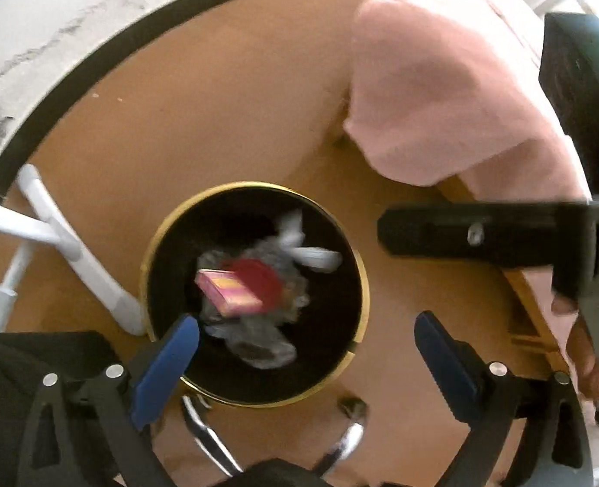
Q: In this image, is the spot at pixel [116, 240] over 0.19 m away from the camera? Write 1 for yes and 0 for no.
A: 1
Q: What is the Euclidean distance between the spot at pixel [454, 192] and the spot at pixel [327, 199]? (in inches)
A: 10.6 in
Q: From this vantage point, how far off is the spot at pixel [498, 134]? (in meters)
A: 0.224 m
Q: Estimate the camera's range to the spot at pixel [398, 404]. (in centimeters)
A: 52.7 cm
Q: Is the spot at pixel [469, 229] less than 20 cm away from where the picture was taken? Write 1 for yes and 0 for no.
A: 1
